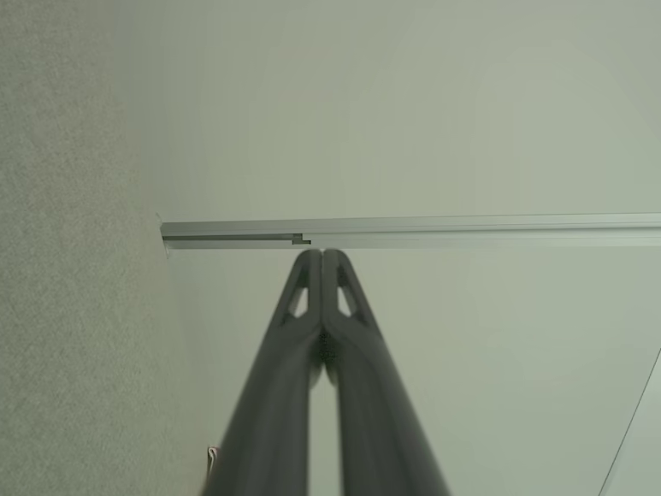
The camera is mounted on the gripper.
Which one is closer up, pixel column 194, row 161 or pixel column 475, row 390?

Pixel column 194, row 161

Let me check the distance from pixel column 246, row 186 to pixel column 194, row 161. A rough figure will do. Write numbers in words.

Four inches

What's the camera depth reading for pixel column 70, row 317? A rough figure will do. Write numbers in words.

Ten inches

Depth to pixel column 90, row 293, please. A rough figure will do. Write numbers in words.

Eleven inches

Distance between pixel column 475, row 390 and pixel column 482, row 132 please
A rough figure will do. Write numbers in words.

Twenty inches

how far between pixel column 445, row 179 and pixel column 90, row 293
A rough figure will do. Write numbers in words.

Twenty-three inches

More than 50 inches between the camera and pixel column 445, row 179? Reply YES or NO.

NO

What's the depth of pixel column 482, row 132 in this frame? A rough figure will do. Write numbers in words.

Twenty-six inches

